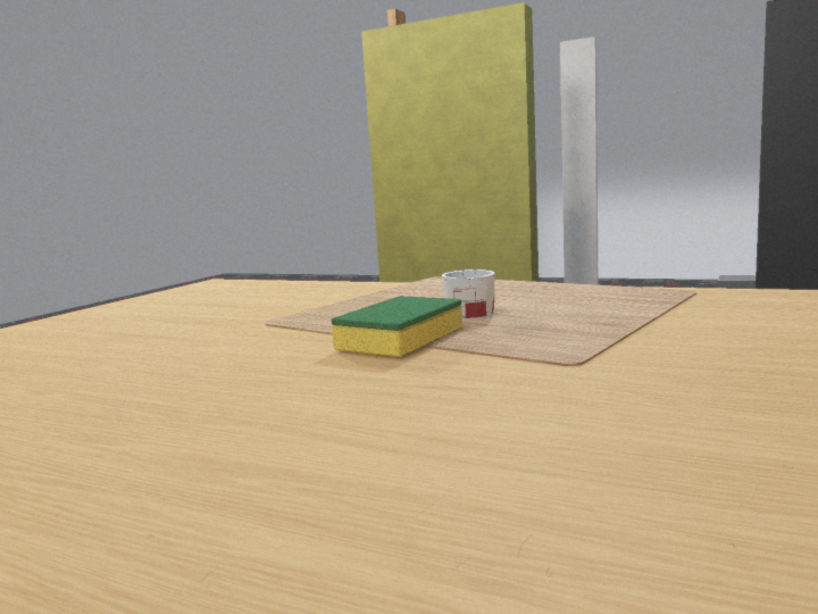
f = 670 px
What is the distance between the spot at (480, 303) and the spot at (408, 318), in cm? 13.1 centimeters
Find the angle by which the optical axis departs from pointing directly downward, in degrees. 79 deg
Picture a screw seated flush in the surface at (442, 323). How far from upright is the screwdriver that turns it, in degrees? 90 deg
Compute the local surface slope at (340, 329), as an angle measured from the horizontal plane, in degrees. 88 deg
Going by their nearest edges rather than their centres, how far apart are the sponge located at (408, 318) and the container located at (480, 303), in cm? 2.7 centimeters
